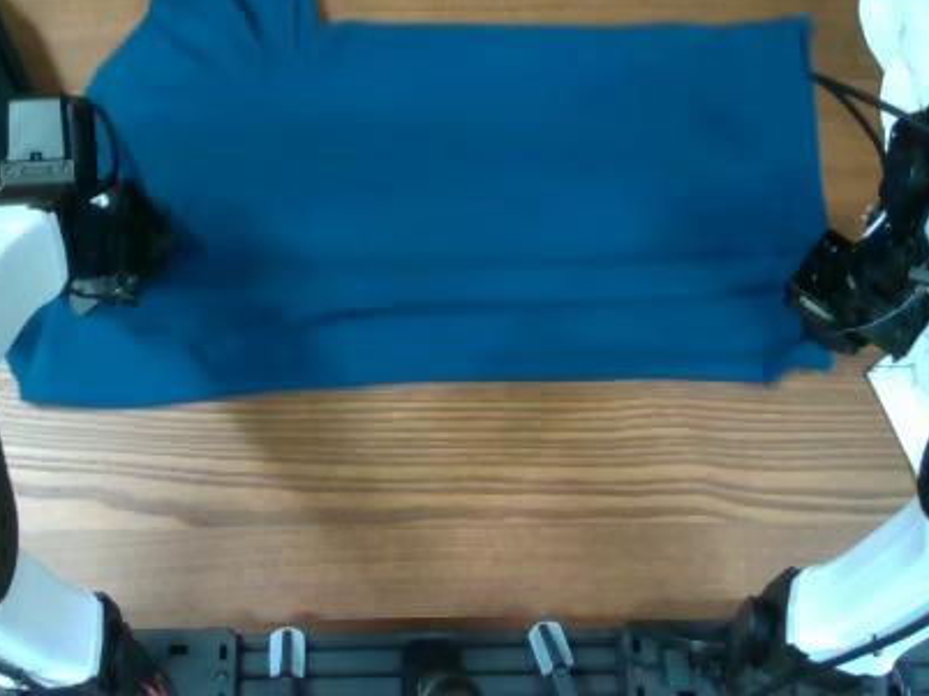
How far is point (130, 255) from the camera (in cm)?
81.9
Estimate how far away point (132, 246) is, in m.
0.82
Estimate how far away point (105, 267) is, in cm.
78.2
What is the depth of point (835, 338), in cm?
84.3
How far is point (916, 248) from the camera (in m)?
0.73
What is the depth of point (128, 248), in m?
0.81
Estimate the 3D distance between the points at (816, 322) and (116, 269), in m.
0.55
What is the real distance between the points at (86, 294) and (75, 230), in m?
0.18
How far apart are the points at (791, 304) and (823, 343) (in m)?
0.06
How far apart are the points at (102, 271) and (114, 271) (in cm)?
1.1
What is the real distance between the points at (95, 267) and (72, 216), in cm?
10.0
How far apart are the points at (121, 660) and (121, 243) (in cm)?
29.8
